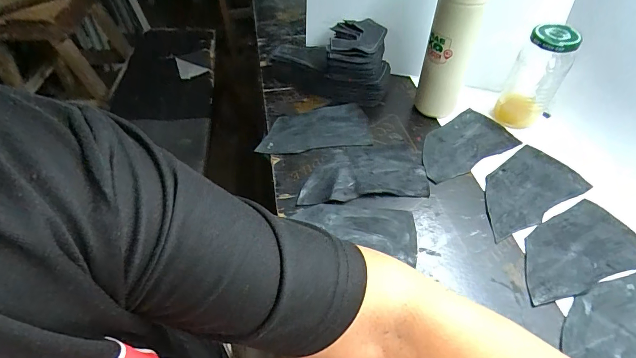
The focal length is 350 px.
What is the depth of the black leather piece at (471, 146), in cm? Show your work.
Opposite edges: (427, 176), (509, 132)
Actual size ≈ 13.9 cm
Size in pixels = sqrt((509 - 427)^2 + (176 - 132)^2) = 93 px
Distance from the camera = focal length * actual size / size in pixels = 350 * 13.9 / 93 = 52.3 cm
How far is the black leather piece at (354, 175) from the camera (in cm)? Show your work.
Opposite edges: (300, 191), (429, 182)
Actual size ≈ 17.8 cm
Size in pixels = sqrt((429 - 300)^2 + (191 - 182)^2) = 129 px
Distance from the camera = focal length * actual size / size in pixels = 350 * 17.8 / 129 = 48.3 cm
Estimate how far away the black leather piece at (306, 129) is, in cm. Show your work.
Opposite edges: (254, 149), (371, 135)
Actual size ≈ 18.5 cm
Size in pixels = sqrt((371 - 254)^2 + (149 - 135)^2) = 118 px
Distance from the camera = focal length * actual size / size in pixels = 350 * 18.5 / 118 = 54.9 cm
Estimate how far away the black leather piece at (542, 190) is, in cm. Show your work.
Opposite edges: (496, 242), (586, 181)
Actual size ≈ 14.6 cm
Size in pixels = sqrt((586 - 496)^2 + (242 - 181)^2) = 109 px
Distance from the camera = focal length * actual size / size in pixels = 350 * 14.6 / 109 = 46.9 cm
